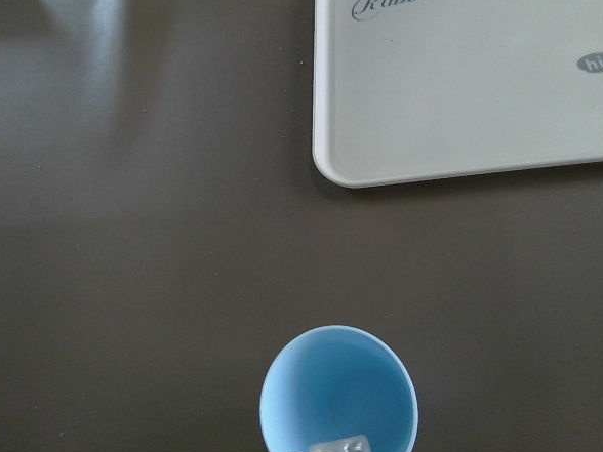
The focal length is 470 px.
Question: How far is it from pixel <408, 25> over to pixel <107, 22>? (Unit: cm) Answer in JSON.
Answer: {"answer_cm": 32}

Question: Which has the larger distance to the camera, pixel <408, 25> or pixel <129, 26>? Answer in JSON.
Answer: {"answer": "pixel <129, 26>"}

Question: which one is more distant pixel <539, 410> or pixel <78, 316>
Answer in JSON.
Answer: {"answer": "pixel <78, 316>"}

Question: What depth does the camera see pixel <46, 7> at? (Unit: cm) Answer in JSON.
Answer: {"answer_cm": 55}

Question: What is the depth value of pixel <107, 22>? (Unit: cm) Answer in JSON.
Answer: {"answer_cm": 50}

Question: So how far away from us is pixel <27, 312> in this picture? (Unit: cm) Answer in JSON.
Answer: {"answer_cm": 41}

